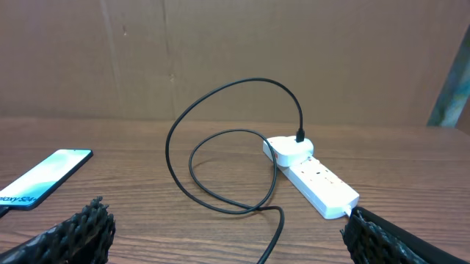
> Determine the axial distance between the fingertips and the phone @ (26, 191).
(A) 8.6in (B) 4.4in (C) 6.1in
(A)
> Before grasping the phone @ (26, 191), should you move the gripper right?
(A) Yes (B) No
(B)
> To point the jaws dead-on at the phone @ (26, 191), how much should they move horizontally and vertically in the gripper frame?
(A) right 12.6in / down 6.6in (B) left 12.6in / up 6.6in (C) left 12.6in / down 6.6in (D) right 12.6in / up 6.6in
(C)
